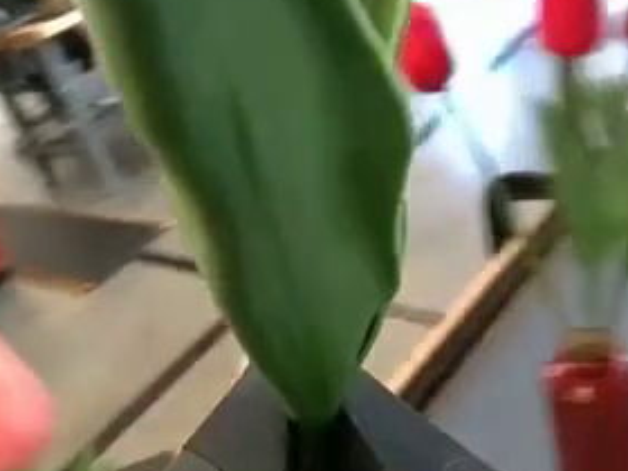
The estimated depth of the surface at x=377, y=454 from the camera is 0.07m.
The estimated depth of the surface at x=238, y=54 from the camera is 0.07m.
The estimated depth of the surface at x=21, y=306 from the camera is 2.67m.
